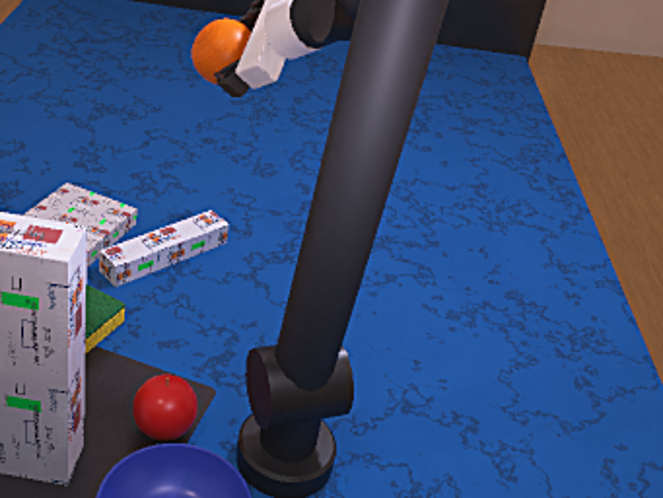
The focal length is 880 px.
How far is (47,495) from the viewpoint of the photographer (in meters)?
0.92

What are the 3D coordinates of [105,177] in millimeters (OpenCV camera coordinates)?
(-364, -114, 1404)

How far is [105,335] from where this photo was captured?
1110 mm

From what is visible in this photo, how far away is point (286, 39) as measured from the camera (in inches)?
36.79

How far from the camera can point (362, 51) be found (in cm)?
65.0

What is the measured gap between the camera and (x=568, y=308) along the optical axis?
132.0cm

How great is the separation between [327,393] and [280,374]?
0.05 metres

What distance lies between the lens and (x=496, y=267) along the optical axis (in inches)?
54.13

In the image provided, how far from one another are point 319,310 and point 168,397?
9.58 inches

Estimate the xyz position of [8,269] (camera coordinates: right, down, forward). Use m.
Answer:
(-0.285, 0.019, 0.769)

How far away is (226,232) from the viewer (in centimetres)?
130.0

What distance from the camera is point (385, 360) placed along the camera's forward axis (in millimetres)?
1166

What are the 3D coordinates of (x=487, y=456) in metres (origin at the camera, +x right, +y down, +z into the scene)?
(0.178, 0.237, 1.064)

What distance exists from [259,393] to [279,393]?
3.8 centimetres

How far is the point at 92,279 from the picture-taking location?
1199mm
